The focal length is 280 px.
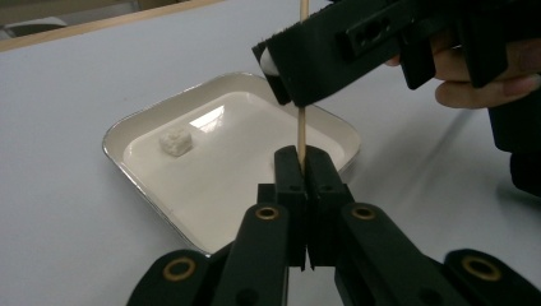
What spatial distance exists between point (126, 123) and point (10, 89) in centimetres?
14.9

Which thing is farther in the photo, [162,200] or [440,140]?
[440,140]

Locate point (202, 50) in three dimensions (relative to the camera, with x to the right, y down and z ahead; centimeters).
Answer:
(-8.6, -12.9, 34.5)

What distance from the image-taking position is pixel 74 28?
0.39 metres

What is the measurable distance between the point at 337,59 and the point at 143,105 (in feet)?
0.72

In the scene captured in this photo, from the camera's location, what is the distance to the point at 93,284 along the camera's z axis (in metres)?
0.14

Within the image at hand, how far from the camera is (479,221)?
0.19m

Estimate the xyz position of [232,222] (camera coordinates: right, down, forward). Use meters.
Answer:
(-0.024, 0.043, 0.173)

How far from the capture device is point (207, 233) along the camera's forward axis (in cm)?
16.7

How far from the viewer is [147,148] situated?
0.701ft

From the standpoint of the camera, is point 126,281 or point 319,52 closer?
point 319,52

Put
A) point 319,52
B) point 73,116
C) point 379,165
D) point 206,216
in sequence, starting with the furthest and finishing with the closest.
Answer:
1. point 73,116
2. point 379,165
3. point 206,216
4. point 319,52

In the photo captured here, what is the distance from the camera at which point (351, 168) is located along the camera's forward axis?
0.21 meters

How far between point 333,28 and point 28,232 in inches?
7.83

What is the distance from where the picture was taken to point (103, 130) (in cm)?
22.9

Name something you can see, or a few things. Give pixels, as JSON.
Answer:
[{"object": "thin wooden skewer", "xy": [301, 130]}]

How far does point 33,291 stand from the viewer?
140mm
